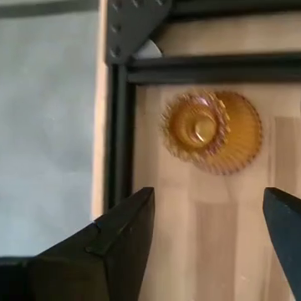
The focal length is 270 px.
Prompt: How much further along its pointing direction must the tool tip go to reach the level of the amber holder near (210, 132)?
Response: Around 0.054 m to go.

